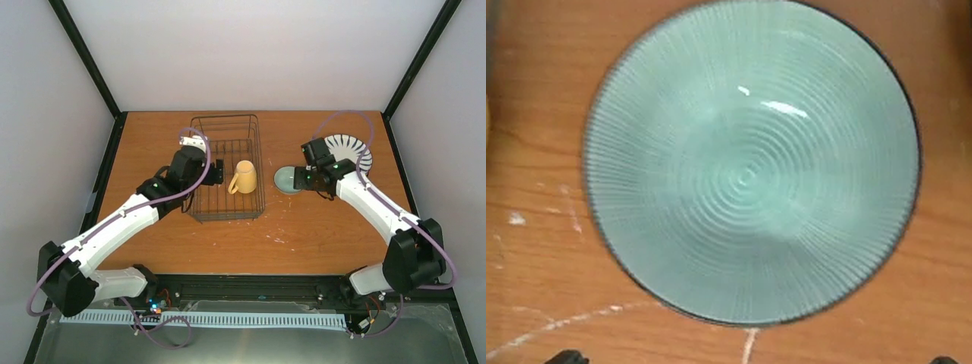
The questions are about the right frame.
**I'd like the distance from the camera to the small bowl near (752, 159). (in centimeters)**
23.5 cm

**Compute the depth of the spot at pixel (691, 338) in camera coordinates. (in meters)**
0.241 m

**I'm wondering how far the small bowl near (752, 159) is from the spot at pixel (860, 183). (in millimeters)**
47 mm

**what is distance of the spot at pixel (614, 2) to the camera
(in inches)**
10.5 in

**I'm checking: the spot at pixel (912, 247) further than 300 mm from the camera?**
No

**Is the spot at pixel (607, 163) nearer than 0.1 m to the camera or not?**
No

